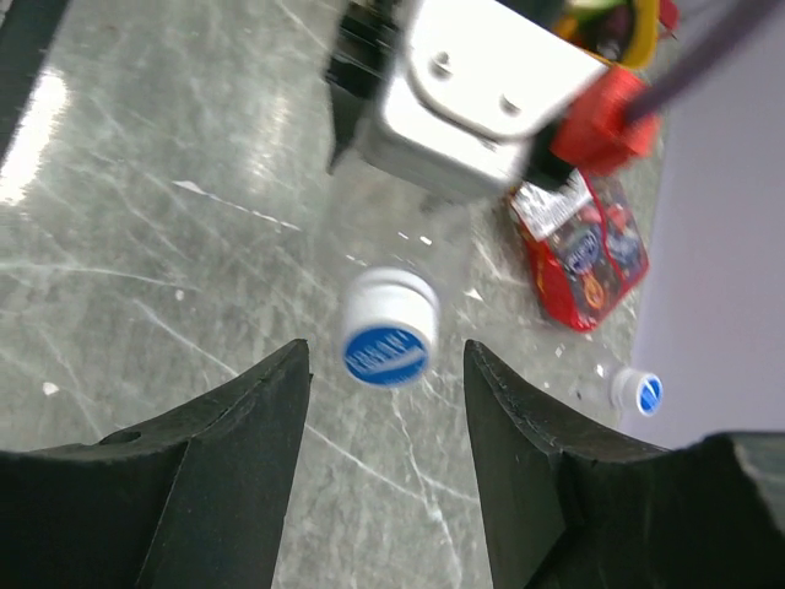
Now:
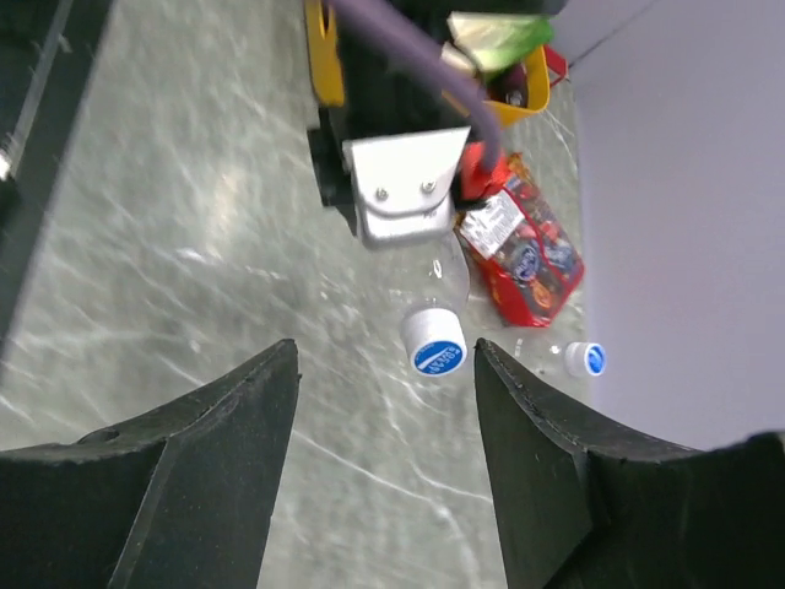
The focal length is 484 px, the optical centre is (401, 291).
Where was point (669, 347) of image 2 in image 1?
[731, 375]
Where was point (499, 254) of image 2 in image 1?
[554, 237]
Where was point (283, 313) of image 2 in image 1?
[289, 270]
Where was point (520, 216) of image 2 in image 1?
[587, 195]
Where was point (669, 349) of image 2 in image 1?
[730, 377]
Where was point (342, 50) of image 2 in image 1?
out of view
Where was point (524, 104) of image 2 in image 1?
[619, 59]
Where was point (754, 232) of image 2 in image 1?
out of view
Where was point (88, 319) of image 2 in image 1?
[58, 248]
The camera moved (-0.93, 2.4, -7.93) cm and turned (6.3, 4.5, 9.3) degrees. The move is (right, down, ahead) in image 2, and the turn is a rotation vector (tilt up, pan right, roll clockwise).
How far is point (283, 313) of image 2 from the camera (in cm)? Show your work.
Match in image 1: (289, 270)
Lens distortion: small
Without the rotation = (289, 270) rotated by (-6.3, -4.5, -9.3) degrees = (250, 345)
Shift in x = 250 - 283 = -33 px
Pixels from centre = 250 - 401 = -151 px
Depth = (focal length × move right - pixels from centre × move ahead) / shift = (484 × (-0.93) - (-151) × (-7.93)) / (-33) = (-450.12 - 1197.43) / (-33) = -1647.55 / (-33) = 49.9 cm
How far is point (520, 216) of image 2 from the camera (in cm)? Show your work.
Match in image 1: (587, 195)
Lens distortion: small
Without the rotation = (587, 195) rotated by (-6.3, -4.5, -9.3) degrees = (529, 226)
Shift in y = 226 - 216 = 10 px
Pixels from centre = 226 - 291 = -65 px
Depth = (focal length × move down - pixels from centre × move ahead) / shift = (484 × 2.4 - (-65) × (-7.93)) / 10 = (1161.6 - 515.45) / 10 = 646.15 / 10 = 64.6 cm
